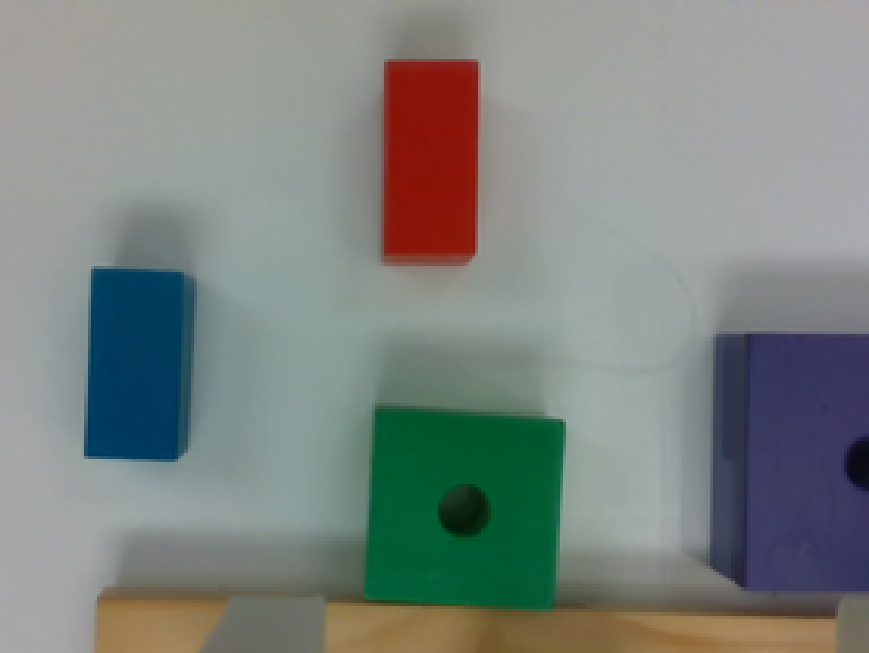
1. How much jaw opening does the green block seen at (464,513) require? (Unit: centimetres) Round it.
6
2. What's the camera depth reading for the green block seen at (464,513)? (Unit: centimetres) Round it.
30
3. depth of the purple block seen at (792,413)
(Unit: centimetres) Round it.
29
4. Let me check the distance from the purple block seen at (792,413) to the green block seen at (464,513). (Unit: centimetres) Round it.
10
